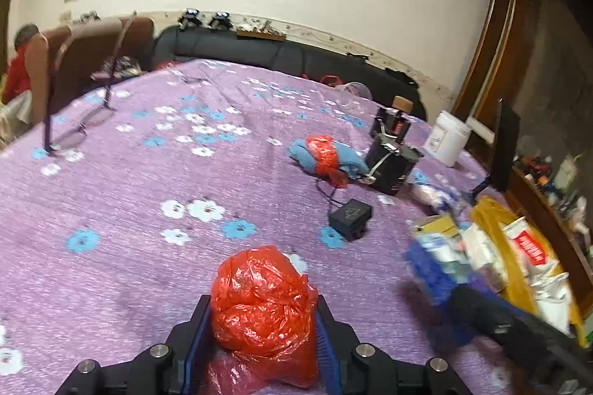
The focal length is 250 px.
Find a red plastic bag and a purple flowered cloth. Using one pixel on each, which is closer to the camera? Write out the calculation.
Red plastic bag: at (262, 304), depth ≈ 10.2 cm
Purple flowered cloth: at (76, 256), depth ≈ 12.6 cm
Comparison: 10.2 < 12.6
Closer to the camera: red plastic bag
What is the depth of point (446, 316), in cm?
11.1
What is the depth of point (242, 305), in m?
0.102
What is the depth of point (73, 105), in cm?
27.1
